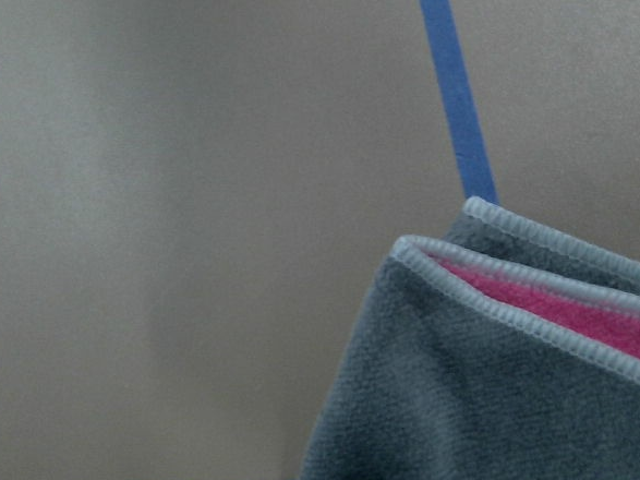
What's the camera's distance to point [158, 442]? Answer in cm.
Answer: 20.7
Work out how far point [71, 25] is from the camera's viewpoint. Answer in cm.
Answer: 25.3
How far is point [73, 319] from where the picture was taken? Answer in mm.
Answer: 230
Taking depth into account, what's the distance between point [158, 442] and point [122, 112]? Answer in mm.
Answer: 148
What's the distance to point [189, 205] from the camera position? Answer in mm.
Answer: 215
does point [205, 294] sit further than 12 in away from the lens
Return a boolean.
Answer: False
